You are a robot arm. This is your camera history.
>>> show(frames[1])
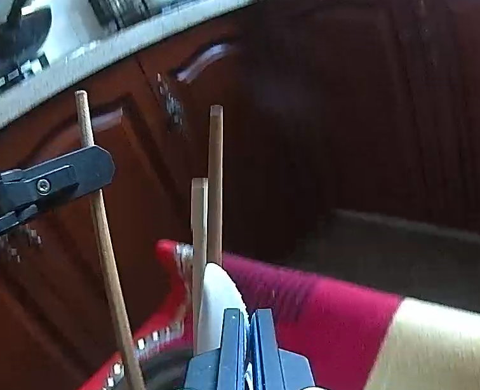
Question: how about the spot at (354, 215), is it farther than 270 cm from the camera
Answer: no

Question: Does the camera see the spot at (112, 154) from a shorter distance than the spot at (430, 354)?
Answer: no

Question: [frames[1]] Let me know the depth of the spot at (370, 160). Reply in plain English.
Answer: 102.1 cm.

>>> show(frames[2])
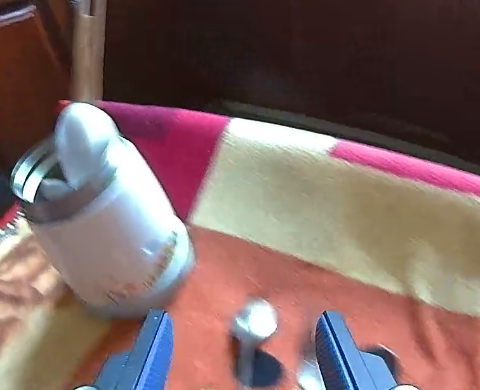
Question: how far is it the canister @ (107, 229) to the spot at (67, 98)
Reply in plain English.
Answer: Roughly 76.3 cm.

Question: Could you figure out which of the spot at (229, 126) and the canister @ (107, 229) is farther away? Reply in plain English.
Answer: Probably the spot at (229, 126).

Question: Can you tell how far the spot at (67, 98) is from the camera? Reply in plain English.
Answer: The depth is 86.9 cm.

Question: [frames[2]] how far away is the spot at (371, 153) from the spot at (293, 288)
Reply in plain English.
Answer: 12.0 cm or so.

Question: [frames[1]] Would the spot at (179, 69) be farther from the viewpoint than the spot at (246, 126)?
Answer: no

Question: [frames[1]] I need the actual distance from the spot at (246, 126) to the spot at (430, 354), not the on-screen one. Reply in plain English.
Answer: 84.2 cm

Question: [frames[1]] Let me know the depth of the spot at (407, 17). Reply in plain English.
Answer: The depth is 71.9 cm.

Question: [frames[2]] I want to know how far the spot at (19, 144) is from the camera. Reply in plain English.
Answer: Around 79.1 cm.

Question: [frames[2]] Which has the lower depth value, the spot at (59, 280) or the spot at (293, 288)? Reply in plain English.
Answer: The nearer one is the spot at (293, 288).

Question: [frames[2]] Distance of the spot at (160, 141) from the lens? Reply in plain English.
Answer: The camera is 38.2 cm from the spot at (160, 141).

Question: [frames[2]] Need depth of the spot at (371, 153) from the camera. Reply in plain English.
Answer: About 29.3 cm from the camera.

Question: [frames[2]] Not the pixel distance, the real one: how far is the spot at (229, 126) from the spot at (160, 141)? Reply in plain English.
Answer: They're about 7.6 cm apart.

